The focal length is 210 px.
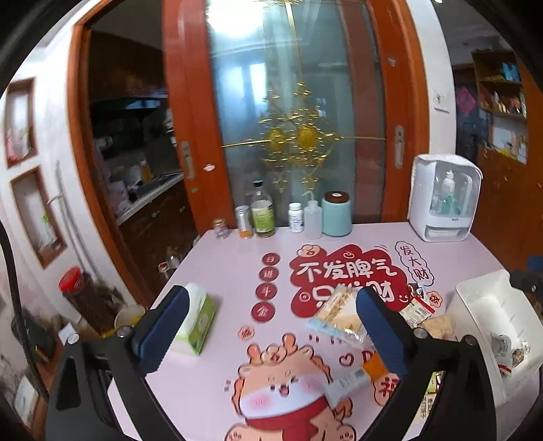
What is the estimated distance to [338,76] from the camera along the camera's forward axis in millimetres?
554

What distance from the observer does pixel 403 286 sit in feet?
1.491

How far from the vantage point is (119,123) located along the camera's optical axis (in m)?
1.417

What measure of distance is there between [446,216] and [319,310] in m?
0.541

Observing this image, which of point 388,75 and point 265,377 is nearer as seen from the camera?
point 265,377

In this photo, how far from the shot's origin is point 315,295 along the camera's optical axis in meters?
0.485

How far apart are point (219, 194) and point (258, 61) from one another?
52.7 centimetres

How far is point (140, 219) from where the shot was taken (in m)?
1.309

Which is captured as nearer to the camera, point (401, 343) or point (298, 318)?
point (401, 343)

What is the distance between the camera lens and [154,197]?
4.877ft

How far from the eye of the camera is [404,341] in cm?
6.1

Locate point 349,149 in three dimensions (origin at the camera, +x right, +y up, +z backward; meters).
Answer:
(0.288, 0.293, -0.682)

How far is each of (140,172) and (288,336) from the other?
166.3 cm

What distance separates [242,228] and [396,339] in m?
0.697

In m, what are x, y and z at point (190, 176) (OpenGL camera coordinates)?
(-0.323, 0.220, -0.789)

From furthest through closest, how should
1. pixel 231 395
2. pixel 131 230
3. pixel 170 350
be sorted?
1. pixel 131 230
2. pixel 170 350
3. pixel 231 395

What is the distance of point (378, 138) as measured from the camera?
25.00 inches

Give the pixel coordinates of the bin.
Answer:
[475,295]
